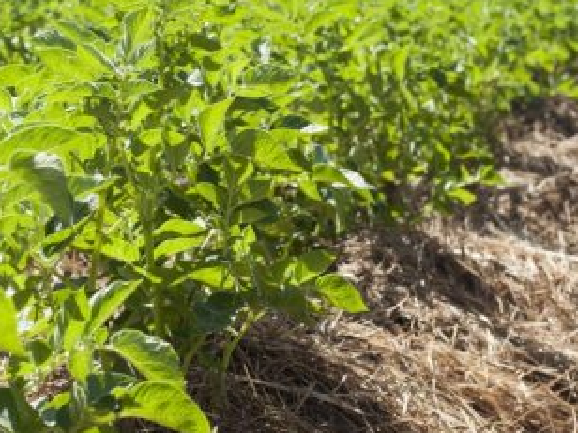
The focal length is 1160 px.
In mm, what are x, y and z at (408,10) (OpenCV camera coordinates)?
(407, -704, 3960)

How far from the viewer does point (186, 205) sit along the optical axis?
2027mm

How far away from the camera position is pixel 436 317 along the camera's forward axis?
296 cm

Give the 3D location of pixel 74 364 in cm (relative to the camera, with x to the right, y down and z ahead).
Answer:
(-24, 17, 131)

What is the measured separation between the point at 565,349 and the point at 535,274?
18.6 inches

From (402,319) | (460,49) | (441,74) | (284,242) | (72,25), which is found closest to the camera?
(72,25)

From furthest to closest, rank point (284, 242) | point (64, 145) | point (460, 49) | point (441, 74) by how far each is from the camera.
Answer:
point (460, 49)
point (441, 74)
point (284, 242)
point (64, 145)

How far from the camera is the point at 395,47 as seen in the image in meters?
3.31

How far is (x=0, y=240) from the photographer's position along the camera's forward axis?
157cm

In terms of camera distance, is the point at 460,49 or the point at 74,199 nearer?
the point at 74,199

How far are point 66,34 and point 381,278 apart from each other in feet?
4.71

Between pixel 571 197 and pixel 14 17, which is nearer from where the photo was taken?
pixel 14 17

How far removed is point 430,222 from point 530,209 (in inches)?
30.4

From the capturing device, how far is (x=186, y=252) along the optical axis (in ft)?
6.59

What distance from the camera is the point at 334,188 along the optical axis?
2.40 meters

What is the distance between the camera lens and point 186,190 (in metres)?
2.10

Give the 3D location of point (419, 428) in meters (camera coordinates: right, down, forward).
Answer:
(0.26, 0.42, 2.28)

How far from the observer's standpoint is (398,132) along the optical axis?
136 inches

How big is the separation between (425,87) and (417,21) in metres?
0.56

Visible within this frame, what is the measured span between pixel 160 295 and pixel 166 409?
59 cm

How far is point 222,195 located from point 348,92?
4.20 feet

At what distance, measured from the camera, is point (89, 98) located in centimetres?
177

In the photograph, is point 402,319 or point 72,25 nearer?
point 72,25
